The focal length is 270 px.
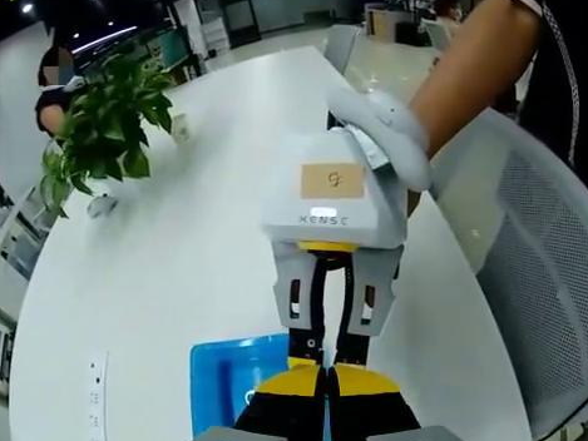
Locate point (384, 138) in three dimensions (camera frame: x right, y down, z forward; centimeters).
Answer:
(3.6, -3.4, 10.1)

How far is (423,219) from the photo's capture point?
0.352 meters

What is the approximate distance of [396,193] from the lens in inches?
4.72

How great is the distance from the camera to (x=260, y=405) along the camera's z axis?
0.222ft

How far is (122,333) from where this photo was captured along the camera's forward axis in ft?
1.111

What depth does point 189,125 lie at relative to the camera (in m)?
0.817

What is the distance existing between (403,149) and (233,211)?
389mm

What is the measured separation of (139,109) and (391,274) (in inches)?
22.03

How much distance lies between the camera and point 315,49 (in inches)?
49.88

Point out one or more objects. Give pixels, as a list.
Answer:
- mesh chair (558, 271)

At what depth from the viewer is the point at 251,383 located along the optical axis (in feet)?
0.835

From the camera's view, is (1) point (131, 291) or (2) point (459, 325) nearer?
(2) point (459, 325)

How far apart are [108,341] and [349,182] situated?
1.526 feet

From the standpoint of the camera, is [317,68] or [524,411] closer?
[524,411]

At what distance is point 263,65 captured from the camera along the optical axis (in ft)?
3.900

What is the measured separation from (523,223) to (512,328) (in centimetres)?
15.2

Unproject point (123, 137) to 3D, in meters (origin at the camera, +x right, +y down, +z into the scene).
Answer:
(-0.306, -0.154, 0.384)

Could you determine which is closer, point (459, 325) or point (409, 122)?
point (409, 122)
